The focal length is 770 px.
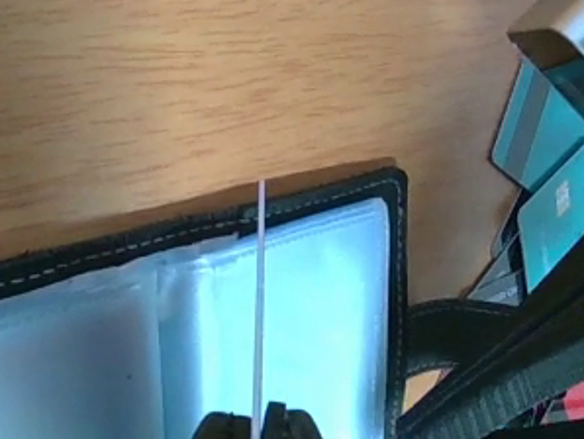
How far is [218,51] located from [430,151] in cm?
8.0

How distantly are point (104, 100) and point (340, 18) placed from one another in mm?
64

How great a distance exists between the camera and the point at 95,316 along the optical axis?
0.428 feet

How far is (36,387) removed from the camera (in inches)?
4.89

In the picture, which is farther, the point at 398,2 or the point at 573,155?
the point at 573,155

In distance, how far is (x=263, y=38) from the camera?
0.158 meters

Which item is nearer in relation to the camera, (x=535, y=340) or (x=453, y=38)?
(x=535, y=340)

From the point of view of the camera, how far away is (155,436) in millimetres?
145

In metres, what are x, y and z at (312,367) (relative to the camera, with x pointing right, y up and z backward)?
(0.005, -0.033, -0.177)

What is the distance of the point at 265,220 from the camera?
0.160 metres

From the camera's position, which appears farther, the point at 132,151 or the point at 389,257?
the point at 389,257

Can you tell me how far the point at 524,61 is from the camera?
0.234 metres

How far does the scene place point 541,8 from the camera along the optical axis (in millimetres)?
179

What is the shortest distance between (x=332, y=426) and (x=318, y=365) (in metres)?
0.018

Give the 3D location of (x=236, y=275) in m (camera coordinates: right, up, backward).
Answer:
(-0.011, -0.011, -0.152)

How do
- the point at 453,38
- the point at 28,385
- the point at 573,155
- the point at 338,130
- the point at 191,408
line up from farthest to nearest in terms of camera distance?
the point at 573,155
the point at 453,38
the point at 338,130
the point at 191,408
the point at 28,385

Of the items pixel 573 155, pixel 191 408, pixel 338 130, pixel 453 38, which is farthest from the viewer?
pixel 573 155

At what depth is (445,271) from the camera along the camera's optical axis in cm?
22.7

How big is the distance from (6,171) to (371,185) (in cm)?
8.9

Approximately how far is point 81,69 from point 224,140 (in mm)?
36

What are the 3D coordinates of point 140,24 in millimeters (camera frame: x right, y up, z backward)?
(-27, 35, -136)

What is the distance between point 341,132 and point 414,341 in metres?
0.068

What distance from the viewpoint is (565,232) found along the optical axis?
0.881 feet
